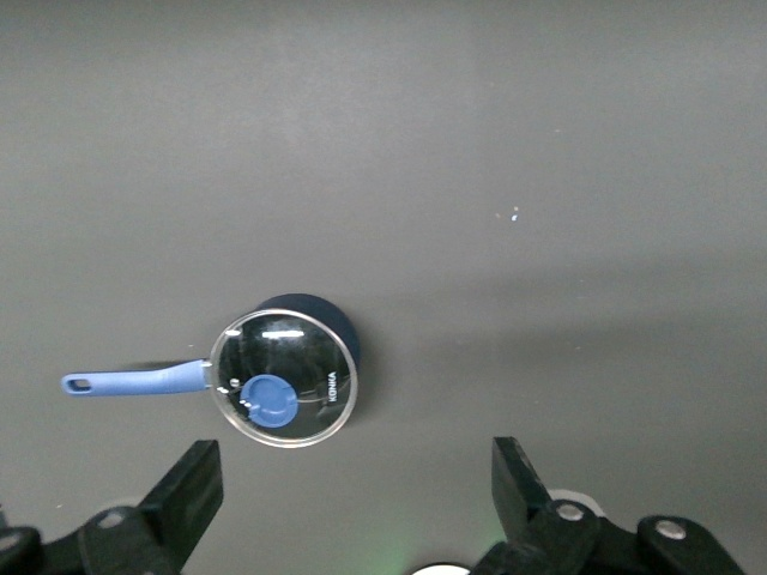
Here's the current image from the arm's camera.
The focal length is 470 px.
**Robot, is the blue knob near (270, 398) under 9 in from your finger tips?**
No.

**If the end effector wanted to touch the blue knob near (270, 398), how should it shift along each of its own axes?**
Measured from the fingertips in gripper coordinates, the blue knob near (270, 398) lies 4.3 in left, 2.9 in down and 12.1 in forward.

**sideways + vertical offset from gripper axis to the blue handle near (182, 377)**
The gripper should go 9.1 in left and 2.8 in down.

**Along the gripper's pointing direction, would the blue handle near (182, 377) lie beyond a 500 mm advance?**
No.

